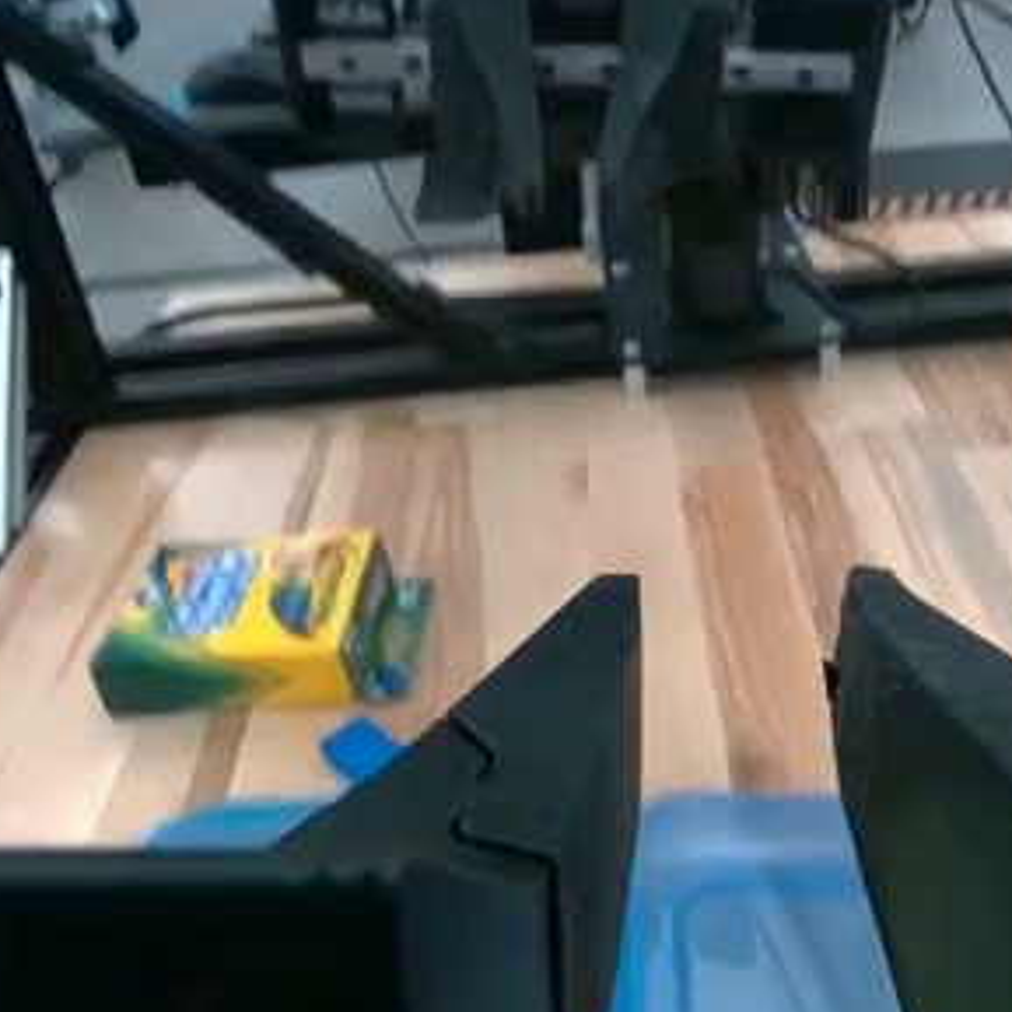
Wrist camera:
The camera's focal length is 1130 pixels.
Prompt: How long is the yellow-green crayon box, measured along its longest visible side, in centimetres? Just the number.
Response: 12.2

Prompt: Give me the depth of the small blue eraser @ (355, 744). In centimetres, please. Just the number.
Response: 41.6

Prompt: Tell me how far into the scene the yellow-green crayon box sits, measured from the camera. In centimetres, please. Just the number.
Response: 43.5

